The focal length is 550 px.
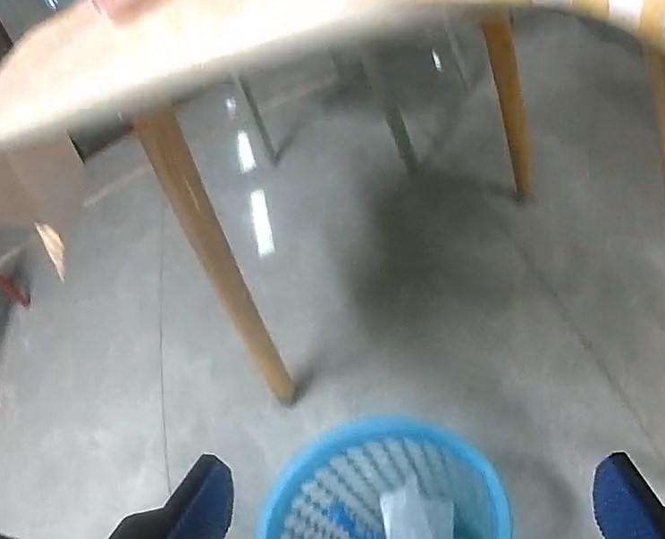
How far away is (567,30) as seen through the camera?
1.599m

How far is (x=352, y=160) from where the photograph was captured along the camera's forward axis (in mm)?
1426

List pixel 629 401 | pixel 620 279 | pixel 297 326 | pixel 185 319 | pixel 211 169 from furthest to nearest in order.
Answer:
pixel 211 169
pixel 185 319
pixel 297 326
pixel 620 279
pixel 629 401

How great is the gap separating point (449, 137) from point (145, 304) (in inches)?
34.15

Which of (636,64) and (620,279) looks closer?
(620,279)

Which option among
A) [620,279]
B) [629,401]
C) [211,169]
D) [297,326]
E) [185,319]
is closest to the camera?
[629,401]

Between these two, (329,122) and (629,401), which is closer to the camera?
(629,401)

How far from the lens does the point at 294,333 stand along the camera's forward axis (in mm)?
1072

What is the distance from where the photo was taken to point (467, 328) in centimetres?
92.9

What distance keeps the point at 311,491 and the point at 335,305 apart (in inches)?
20.43

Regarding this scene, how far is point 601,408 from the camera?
736mm

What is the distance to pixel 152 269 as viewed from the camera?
1.418m

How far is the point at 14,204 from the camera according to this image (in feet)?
1.247

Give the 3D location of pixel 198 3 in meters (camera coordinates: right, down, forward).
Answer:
(-0.060, -0.114, 0.212)

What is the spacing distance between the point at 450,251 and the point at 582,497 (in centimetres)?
55.6

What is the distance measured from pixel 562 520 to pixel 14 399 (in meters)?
1.358

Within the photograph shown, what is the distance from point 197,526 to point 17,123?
196 mm

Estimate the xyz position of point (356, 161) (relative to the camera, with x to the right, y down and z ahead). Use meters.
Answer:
(0.057, -0.280, 1.412)

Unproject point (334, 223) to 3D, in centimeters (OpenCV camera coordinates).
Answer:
(0.4, -10.6, 126.3)

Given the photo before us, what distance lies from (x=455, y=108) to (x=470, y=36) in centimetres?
49.4

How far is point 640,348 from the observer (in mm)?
774

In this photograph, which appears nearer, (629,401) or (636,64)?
(629,401)

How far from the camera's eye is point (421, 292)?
1.027 meters
